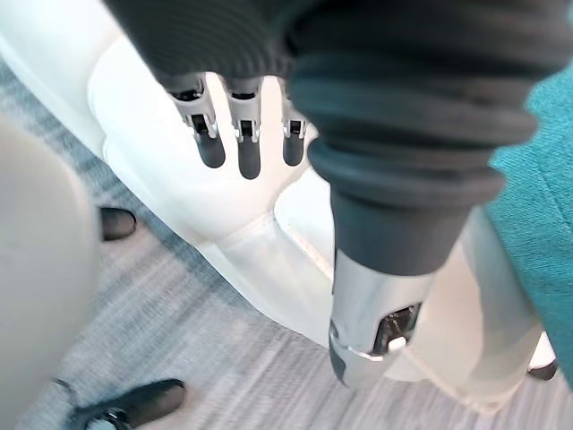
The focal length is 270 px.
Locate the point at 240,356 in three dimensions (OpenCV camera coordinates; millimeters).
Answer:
(-115, 293, 591)

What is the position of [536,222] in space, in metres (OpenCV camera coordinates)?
(0.175, 0.000, 0.193)

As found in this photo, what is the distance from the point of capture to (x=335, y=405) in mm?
670

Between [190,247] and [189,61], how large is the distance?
1.839ft

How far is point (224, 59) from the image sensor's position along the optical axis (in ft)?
0.22

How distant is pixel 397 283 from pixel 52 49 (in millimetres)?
390

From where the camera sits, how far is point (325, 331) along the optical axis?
348mm

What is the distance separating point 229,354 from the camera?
0.58m

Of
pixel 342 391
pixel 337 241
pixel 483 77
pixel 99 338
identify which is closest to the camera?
pixel 483 77

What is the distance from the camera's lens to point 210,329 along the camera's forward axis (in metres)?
0.57

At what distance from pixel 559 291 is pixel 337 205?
0.23 metres

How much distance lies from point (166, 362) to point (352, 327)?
0.58 metres

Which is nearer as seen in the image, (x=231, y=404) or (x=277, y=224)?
(x=277, y=224)

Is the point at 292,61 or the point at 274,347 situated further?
the point at 274,347

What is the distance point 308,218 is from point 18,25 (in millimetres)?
378

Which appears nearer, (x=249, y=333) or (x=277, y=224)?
(x=277, y=224)

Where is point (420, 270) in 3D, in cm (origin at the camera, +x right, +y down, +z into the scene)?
(3.0, 1.2, 6.4)

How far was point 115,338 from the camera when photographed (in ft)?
1.65

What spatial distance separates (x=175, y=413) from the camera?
0.52 metres

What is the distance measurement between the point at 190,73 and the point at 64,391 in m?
0.62

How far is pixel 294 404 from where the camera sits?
624mm

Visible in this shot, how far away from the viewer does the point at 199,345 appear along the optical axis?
1.839 feet

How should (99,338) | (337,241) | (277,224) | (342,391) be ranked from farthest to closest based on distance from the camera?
(342,391) → (99,338) → (277,224) → (337,241)
